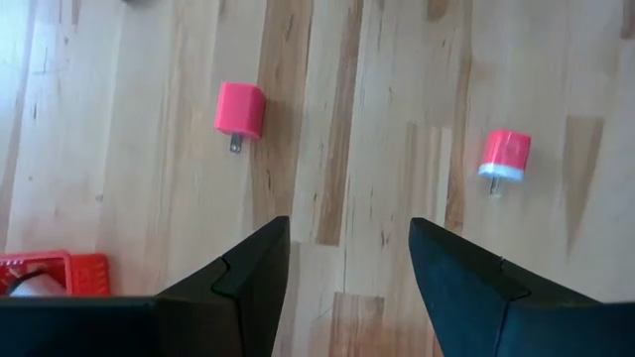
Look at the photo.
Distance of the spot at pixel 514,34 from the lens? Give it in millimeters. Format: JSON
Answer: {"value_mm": 277}
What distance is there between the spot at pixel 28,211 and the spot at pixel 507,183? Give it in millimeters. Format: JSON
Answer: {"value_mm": 436}
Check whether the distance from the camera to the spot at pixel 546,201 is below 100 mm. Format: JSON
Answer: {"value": false}
